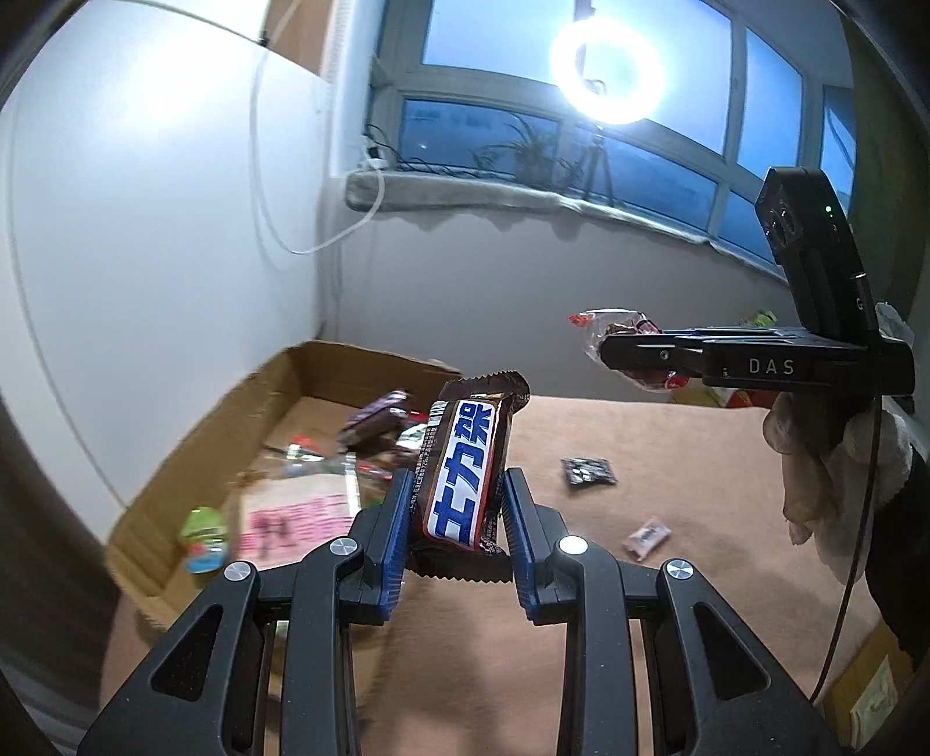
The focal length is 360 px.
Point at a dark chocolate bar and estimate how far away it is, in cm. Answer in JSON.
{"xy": [460, 466], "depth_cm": 11.3}
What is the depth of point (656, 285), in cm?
77.1
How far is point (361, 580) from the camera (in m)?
0.071
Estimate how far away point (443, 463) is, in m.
0.114
